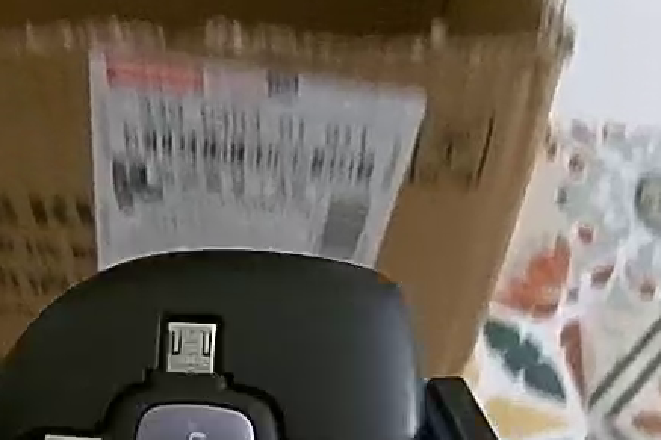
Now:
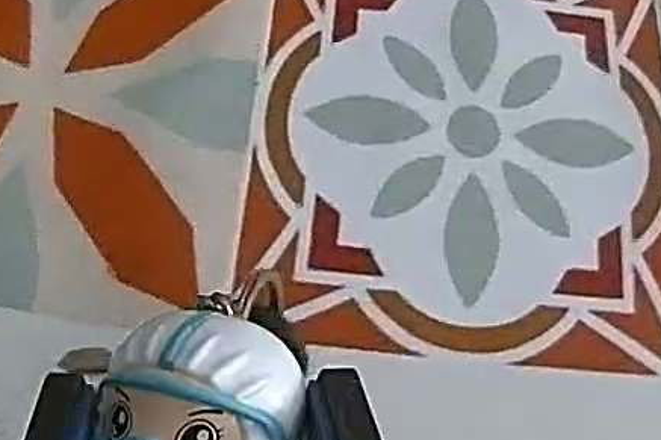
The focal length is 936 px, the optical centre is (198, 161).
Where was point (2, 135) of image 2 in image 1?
out of view
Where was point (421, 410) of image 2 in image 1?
out of view
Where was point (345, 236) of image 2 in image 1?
out of view
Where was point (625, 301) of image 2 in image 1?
out of view
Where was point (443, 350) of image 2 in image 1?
out of view
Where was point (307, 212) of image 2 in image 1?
out of view
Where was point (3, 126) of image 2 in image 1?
out of view
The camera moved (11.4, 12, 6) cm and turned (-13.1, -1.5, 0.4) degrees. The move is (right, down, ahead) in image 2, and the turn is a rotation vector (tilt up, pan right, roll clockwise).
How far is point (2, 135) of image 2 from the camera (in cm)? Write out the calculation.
Match in image 1: out of view, so can't triangulate
Estimated depth ≈ 19.6 cm
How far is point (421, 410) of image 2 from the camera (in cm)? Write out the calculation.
Match in image 1: out of view, so can't triangulate
Estimated depth ≈ 16.1 cm
